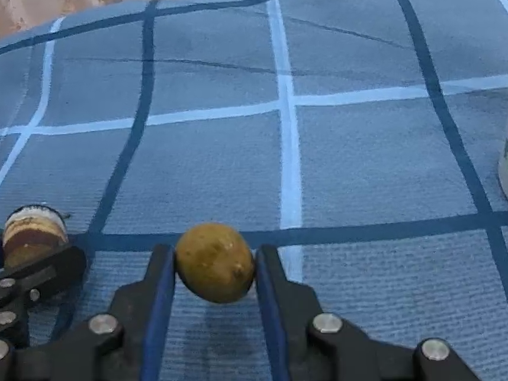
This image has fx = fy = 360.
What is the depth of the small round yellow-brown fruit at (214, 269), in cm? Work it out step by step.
Real size ≈ 2.7 cm
Edge pixels: (214, 223), (214, 302)
Apparent size = 302 - 223 = 79 px
Depth = focal length × real size / apparent size = 360 × 2.7 / 79 = 12.3 cm
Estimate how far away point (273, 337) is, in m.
0.080
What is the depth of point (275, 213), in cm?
17.4
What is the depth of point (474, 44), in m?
0.204
